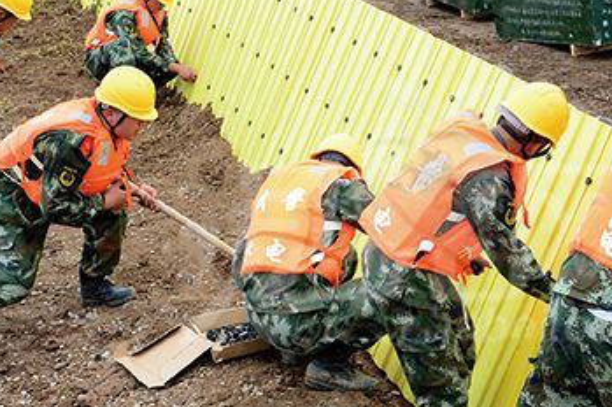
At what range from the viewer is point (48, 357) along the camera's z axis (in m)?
6.55

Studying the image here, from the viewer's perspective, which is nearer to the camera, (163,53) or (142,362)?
(142,362)

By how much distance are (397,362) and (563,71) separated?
5191 mm

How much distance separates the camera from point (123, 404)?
234 inches

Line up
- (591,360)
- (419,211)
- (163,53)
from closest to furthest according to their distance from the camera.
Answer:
(591,360) < (419,211) < (163,53)

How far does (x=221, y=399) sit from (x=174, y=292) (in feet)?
4.95

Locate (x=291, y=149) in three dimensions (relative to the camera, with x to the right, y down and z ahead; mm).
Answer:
(-95, -372, 7856)

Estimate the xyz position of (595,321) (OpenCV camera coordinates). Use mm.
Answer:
(973, 398, 3766)

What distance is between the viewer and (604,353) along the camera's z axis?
12.4 ft

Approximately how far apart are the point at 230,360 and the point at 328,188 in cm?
132

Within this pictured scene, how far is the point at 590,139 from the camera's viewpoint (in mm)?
4933

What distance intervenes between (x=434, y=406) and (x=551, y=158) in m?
1.25

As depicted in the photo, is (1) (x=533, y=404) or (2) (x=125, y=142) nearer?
(1) (x=533, y=404)

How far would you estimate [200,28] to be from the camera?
32.1 feet

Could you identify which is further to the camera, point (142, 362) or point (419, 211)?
point (142, 362)

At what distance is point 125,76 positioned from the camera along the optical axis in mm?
6092

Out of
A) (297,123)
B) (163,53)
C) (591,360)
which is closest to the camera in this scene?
(591,360)

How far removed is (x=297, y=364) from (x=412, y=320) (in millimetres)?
1325

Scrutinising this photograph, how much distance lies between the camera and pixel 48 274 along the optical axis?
299 inches

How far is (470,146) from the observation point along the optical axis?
4.38 metres

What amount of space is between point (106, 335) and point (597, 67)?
18.6ft

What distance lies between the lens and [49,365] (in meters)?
6.46

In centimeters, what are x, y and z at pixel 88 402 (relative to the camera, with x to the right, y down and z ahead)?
(-113, 103, 601)
